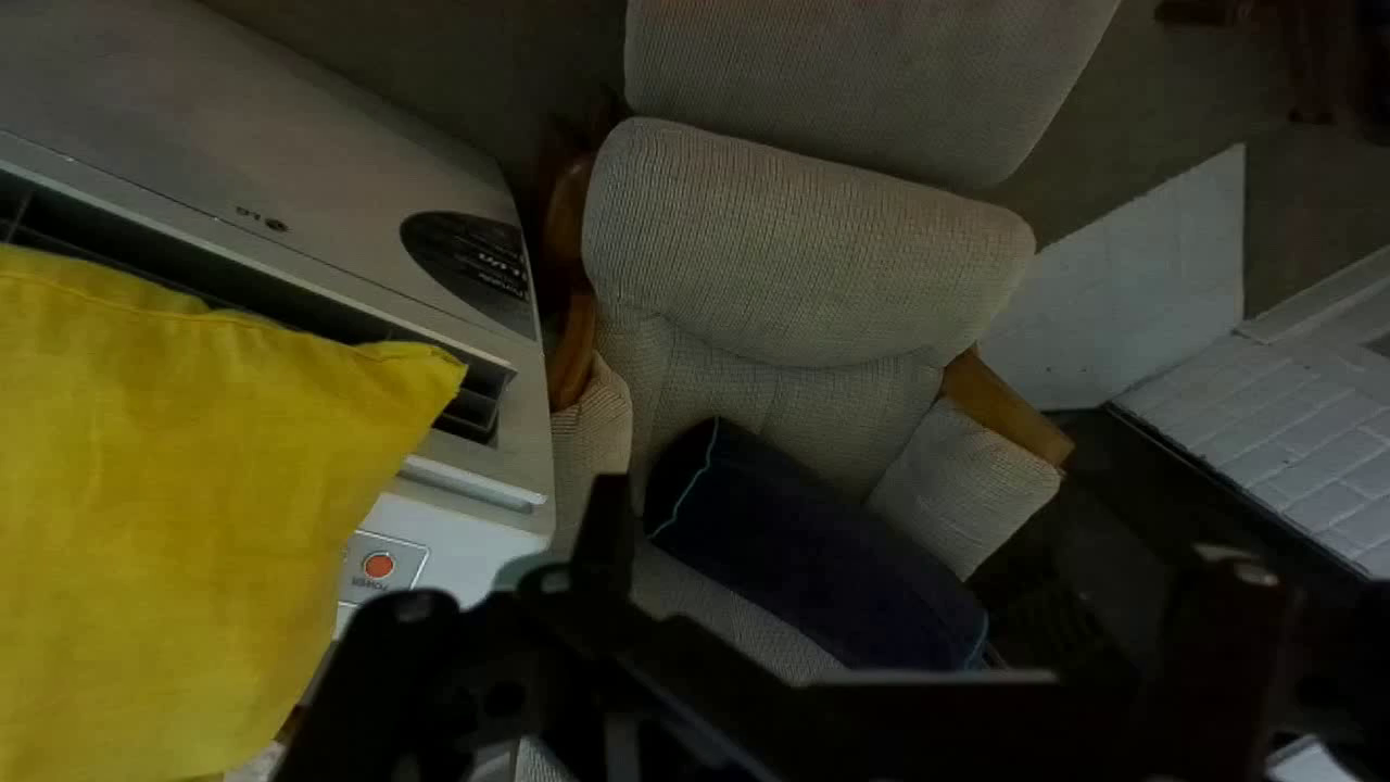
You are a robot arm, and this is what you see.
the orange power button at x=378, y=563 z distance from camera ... 0.479m
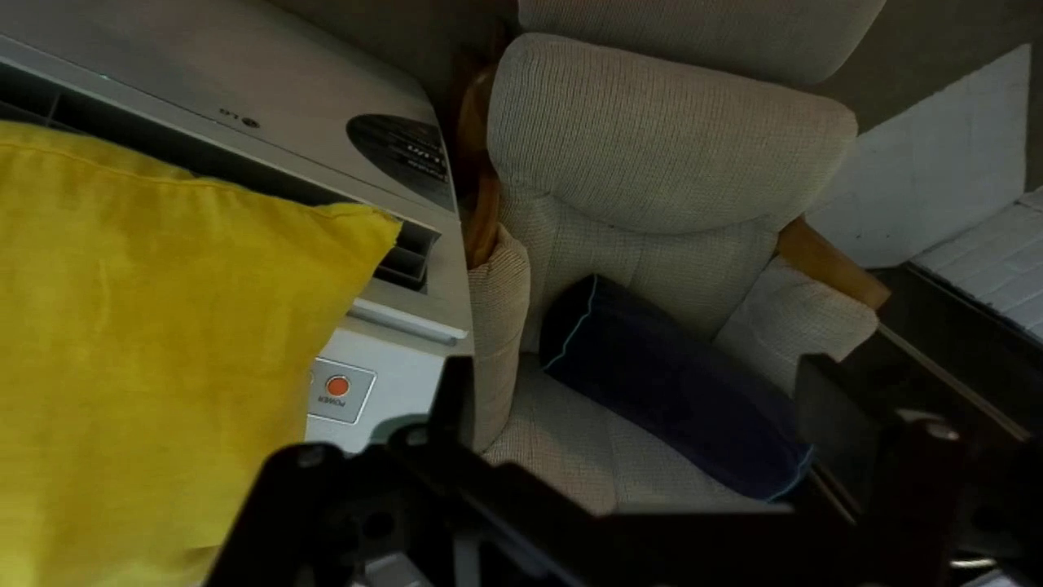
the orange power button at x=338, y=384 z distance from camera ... 0.454m
